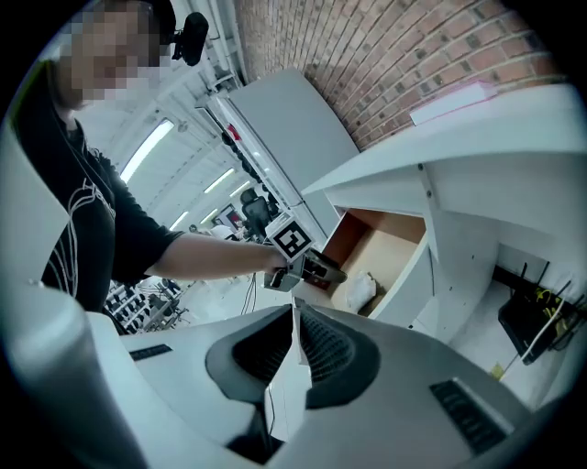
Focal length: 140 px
What distance separates the point at 412,243 from the camera? Reply in plain English.
Answer:
Around 27.9 cm.
Tell me the distance from the viewpoint to the point at 278,167. Reply in plain English.
Answer:
Depth: 77.2 cm.
Estimate the distance from the camera to the point at 193,321. Reply in plain English.
Answer:
It's roughly 252.2 cm from the lens.
